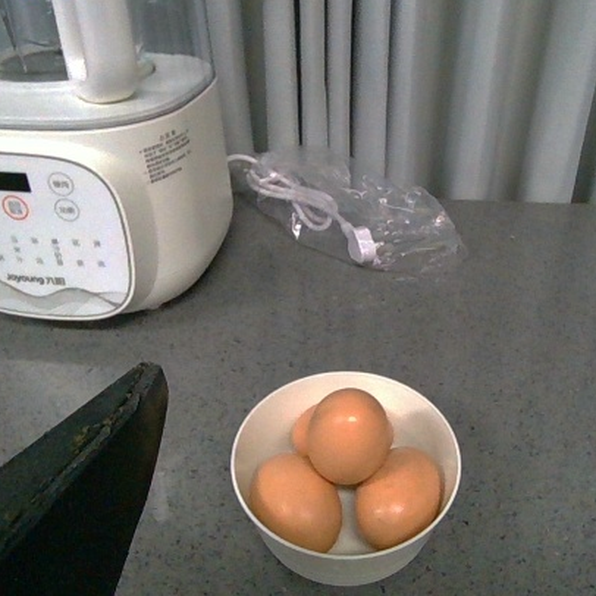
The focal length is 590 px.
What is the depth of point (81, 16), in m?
0.353
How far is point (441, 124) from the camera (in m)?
0.666
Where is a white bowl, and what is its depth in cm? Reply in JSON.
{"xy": [339, 565], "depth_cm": 26.3}
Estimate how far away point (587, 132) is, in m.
0.659
